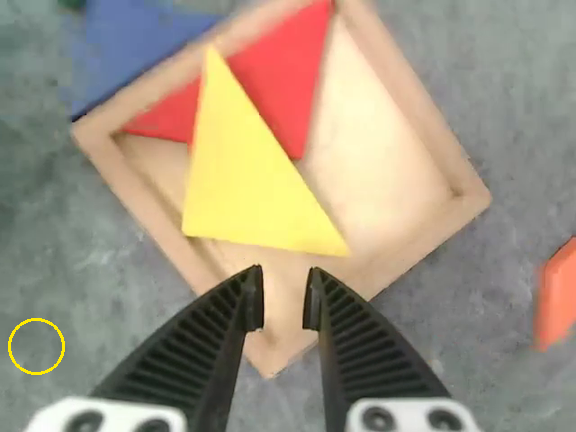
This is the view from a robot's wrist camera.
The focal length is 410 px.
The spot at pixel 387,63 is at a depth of seventeen centimetres.
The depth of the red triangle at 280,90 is sixteen centimetres.
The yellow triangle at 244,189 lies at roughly sixteen centimetres from the camera.
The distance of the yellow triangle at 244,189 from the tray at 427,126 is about eight centimetres.
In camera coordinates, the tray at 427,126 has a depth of seventeen centimetres.
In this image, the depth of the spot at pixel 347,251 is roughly seventeen centimetres.
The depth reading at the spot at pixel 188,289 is seventeen centimetres.
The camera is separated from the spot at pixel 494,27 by nineteen centimetres.
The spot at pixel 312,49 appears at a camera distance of sixteen centimetres.
